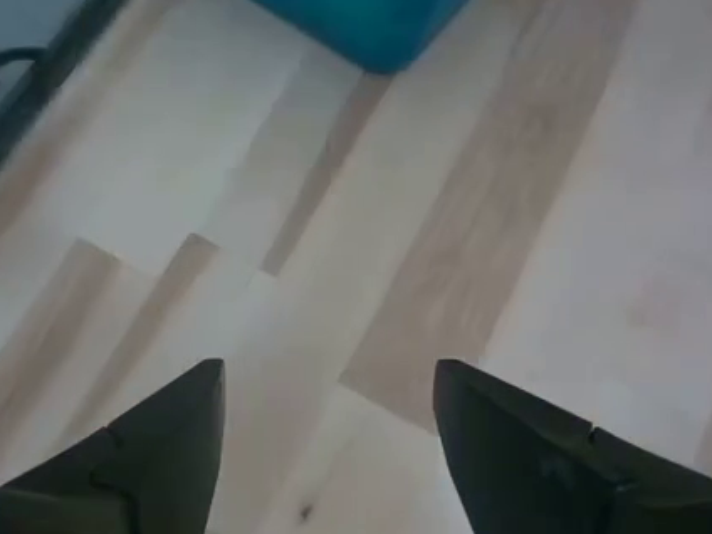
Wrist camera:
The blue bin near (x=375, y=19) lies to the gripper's right.
